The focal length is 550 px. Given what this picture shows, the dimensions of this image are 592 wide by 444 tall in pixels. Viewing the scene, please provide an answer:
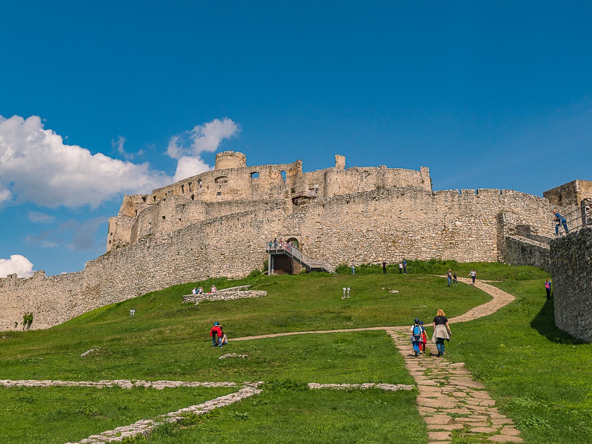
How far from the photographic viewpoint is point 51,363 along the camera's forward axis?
67.0 ft

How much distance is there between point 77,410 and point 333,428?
5.81 m

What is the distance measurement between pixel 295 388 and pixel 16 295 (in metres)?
70.3

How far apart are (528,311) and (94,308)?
48.8 metres

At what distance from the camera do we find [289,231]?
158 feet

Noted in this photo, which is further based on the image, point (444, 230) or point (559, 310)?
point (444, 230)

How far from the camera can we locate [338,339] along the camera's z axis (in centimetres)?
2101

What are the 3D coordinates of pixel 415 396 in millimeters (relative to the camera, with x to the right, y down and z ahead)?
(2620, 3820, 12030)

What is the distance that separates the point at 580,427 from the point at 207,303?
31.1 m

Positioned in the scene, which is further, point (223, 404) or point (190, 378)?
point (190, 378)

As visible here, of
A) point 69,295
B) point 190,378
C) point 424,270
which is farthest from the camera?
point 69,295

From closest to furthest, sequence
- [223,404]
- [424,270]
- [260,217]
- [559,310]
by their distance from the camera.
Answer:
[223,404] → [559,310] → [424,270] → [260,217]

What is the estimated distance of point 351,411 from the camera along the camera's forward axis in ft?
36.0

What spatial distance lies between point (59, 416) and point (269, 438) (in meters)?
5.02

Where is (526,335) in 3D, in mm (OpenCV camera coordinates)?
(8021, 3965, 19248)

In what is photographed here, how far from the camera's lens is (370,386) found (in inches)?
511

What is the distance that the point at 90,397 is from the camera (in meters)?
13.3

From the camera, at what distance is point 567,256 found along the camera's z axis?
18262 mm

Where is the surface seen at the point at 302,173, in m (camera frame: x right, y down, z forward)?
(0.76, -5.74, 65.34)

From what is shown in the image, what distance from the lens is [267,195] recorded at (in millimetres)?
69064

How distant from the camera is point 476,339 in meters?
19.2

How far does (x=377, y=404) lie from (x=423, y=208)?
114ft

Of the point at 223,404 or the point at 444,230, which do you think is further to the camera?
the point at 444,230
